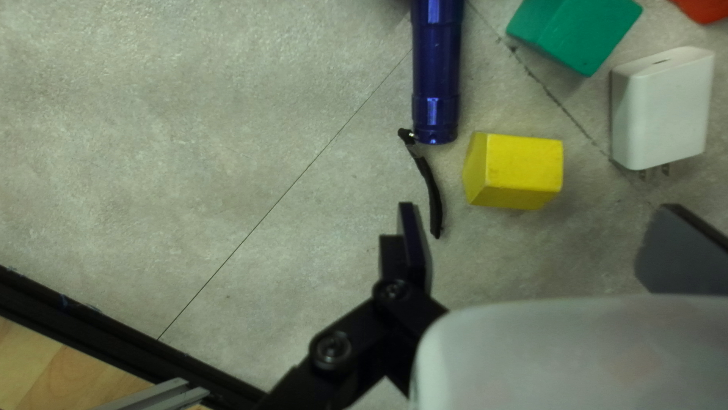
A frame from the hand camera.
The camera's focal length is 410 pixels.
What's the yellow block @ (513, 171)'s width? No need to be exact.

approximately 5 centimetres

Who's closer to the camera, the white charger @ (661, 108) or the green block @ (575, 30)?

the green block

